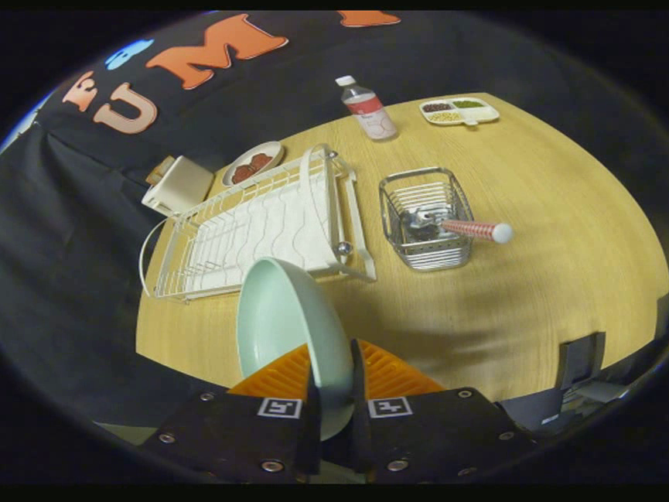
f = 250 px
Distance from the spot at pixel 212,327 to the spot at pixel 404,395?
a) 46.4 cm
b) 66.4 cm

a

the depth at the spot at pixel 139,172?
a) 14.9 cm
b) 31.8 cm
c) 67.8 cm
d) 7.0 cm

c

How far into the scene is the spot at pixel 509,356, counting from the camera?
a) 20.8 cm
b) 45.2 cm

a

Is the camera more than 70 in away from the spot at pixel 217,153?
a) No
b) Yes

a

